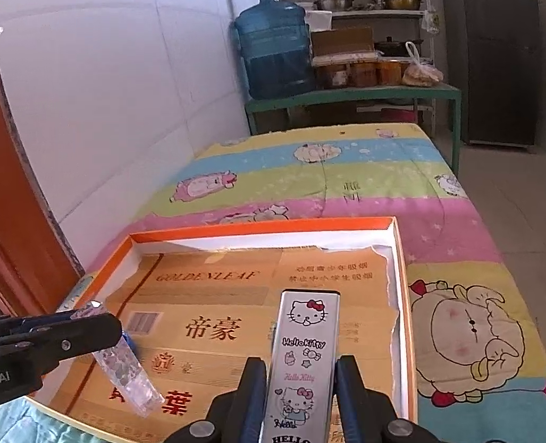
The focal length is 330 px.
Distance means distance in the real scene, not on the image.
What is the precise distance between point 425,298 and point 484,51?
2.12m

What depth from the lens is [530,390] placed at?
14.3 cm

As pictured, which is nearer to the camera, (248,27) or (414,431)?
(414,431)

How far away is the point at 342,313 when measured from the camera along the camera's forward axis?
0.23m

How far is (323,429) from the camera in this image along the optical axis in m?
0.09

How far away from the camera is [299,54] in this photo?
1.14 m

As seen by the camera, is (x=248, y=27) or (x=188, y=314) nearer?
(x=188, y=314)

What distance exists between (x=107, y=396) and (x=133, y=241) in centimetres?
20.0

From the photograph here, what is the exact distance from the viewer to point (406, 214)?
13.90 inches

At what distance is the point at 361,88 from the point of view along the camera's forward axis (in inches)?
45.05

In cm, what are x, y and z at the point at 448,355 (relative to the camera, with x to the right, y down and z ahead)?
(12.3, 8.9, 18.9)

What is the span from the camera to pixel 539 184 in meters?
1.36

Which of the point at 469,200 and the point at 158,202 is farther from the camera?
the point at 158,202

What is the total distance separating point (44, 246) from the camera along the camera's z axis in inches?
13.53

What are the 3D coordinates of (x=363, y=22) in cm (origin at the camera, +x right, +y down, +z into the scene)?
(59.0, -145.8, 196.0)

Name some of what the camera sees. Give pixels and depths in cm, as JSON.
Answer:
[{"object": "Hello Kitty box", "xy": [302, 378], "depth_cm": 10.8}]

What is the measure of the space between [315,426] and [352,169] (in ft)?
1.43

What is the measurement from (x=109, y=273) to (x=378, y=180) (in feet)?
1.19
